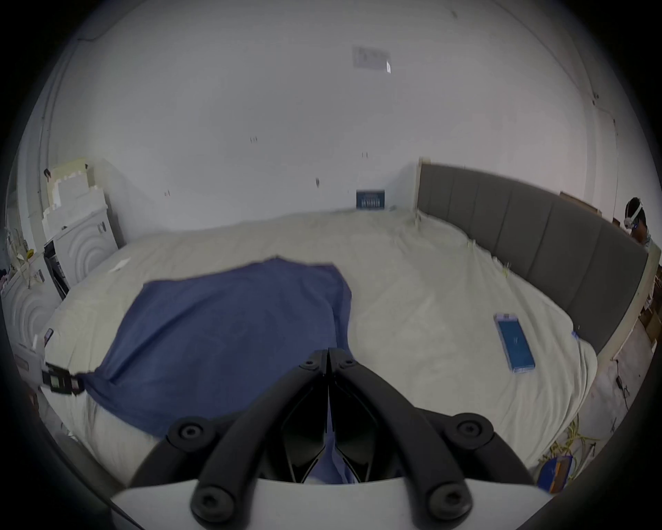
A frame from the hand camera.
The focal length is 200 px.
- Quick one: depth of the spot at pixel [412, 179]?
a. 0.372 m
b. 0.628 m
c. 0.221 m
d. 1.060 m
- d.
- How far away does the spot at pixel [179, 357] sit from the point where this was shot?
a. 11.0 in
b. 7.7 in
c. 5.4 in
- a.
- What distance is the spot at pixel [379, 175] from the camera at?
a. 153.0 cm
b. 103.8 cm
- b.
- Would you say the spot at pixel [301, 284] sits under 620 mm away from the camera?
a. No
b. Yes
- b.
